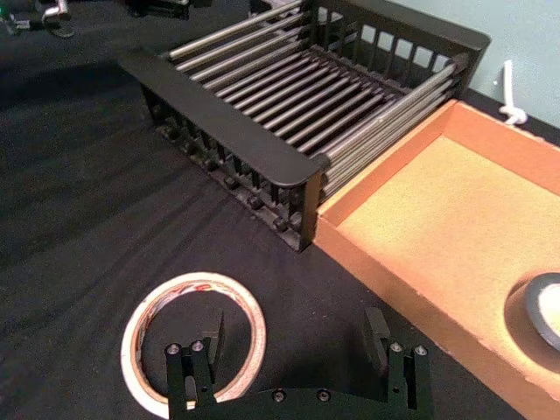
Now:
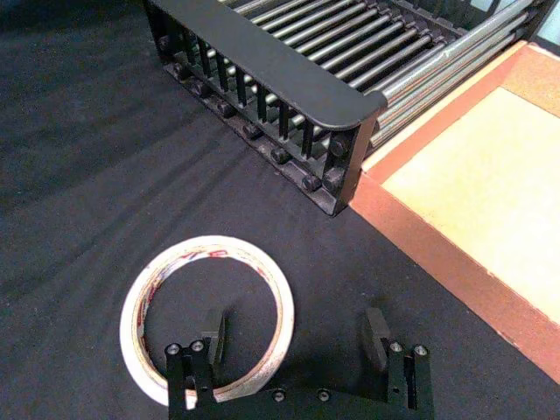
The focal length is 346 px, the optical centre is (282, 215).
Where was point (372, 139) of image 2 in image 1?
[325, 189]
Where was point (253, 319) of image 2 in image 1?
[232, 341]
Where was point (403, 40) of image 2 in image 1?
[359, 99]
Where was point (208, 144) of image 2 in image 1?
[195, 194]
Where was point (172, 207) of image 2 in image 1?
[164, 250]
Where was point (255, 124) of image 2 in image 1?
[233, 177]
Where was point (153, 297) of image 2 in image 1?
[149, 327]
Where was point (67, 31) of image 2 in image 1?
[74, 101]
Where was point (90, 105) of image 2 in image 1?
[94, 164]
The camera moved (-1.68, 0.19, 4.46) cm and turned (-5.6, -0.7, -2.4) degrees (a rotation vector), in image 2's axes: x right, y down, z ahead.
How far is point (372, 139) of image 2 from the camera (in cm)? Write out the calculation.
In image 1: (325, 189)
Lens distortion: small
Without the rotation = (325, 189) rotated by (5.6, 0.7, 2.4) degrees = (332, 157)
Disparity in x = 332 - 372 = -40 px
Pixels from centre = 332 - 282 = 50 px
Depth = (focal length * move right - pixels from centre * move ahead) / disparity = (346 * (-1.68) - 50 * 4.46) / (-40) = (-581.28 - 223) / (-40) = -804.28 / (-40) = 20.1 cm
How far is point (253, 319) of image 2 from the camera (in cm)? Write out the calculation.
In image 1: (232, 341)
Lens distortion: small
Without the rotation = (232, 341) rotated by (5.6, 0.7, 2.4) degrees = (233, 302)
Disparity in x = 233 - 253 = -20 px
Pixels from centre = 233 - 282 = -49 px
Depth = (focal length * move right - pixels from centre * move ahead) / disparity = (346 * (-1.68) - (-49) * 4.46) / (-20) = (-581.28 - (-218.54)) / (-20) = -362.74 / (-20) = 18.1 cm
